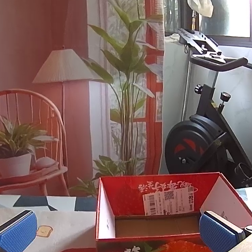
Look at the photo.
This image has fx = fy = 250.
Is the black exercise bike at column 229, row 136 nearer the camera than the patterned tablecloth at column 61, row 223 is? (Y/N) N
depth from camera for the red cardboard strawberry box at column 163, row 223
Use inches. That's 23.6 in.
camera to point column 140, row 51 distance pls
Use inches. About 42.8 in from the camera.
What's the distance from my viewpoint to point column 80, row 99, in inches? Roughly 39.0 in.
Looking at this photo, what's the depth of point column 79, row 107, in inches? I'd estimate 39.1 in.
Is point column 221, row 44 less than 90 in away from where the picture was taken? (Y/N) Y
